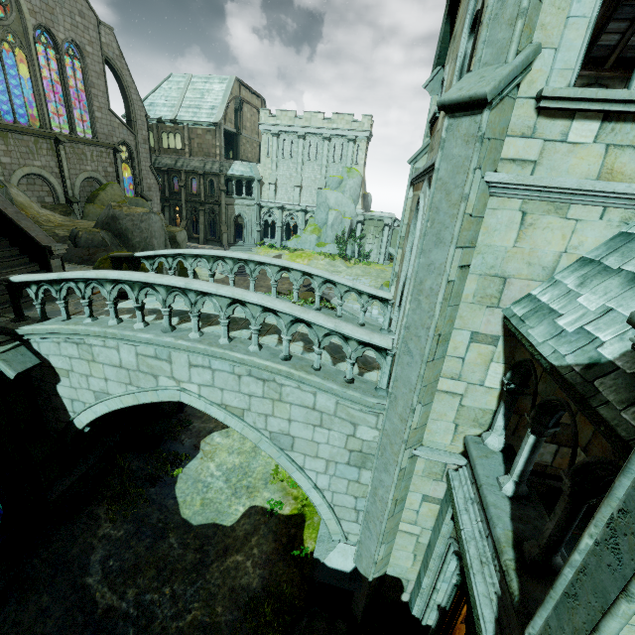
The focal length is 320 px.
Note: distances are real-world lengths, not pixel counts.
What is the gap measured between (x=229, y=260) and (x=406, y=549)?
28.2ft

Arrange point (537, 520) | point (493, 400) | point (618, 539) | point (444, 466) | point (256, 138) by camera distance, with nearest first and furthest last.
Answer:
point (618, 539), point (537, 520), point (493, 400), point (444, 466), point (256, 138)

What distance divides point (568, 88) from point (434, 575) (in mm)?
8546

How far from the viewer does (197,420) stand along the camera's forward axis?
558 inches

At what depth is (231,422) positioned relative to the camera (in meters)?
7.19

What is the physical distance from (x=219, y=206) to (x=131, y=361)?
37.9 m

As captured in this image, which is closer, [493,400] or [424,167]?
[493,400]

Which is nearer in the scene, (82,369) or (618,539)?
(618,539)

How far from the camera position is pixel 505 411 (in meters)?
5.13

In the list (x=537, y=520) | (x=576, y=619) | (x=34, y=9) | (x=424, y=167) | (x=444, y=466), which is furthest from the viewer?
(x=34, y=9)

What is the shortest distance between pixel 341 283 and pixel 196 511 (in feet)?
29.0

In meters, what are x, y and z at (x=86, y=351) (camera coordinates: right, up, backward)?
(-5.37, -0.80, -7.39)

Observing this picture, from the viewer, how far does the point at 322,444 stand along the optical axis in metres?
6.89

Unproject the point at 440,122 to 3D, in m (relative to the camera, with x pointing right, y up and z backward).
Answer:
(3.26, 5.18, -8.44)

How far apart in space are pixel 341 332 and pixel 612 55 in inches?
420

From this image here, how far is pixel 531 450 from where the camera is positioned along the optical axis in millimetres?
4242

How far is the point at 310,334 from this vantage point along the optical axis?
20.6 ft

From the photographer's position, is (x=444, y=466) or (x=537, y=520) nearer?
(x=537, y=520)

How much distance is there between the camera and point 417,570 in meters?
7.27

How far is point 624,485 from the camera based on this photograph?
86.1 inches

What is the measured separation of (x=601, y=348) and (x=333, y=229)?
126ft

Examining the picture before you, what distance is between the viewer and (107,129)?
29.2 m

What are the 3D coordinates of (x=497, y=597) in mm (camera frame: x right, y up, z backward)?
(2249, -3500, -3965)
